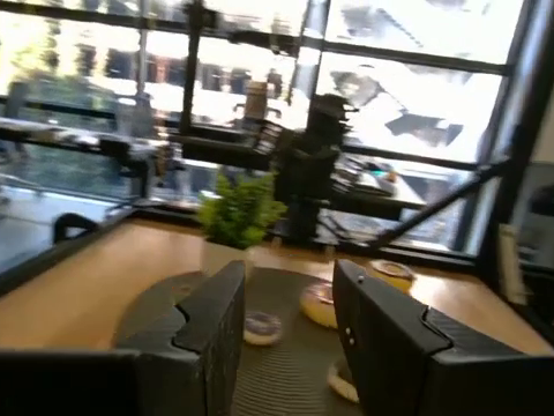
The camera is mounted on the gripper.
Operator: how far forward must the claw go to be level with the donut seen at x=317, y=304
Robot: Around 319 millimetres.
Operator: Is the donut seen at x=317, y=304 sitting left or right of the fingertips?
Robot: Right.
